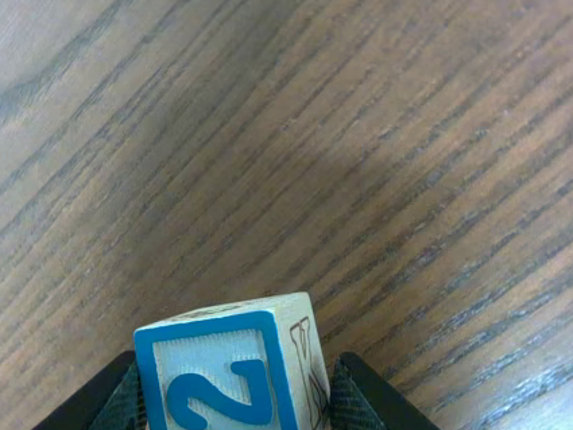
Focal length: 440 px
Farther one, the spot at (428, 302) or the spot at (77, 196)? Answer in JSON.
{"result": "spot at (77, 196)"}

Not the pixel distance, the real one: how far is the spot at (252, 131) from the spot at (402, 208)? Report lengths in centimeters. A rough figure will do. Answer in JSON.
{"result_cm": 4}

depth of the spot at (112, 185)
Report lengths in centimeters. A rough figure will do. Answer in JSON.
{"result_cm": 12}

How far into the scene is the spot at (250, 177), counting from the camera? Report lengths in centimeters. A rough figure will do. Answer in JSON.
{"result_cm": 11}

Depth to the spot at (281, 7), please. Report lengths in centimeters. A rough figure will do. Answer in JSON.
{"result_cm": 11}

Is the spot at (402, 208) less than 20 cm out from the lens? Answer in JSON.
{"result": true}

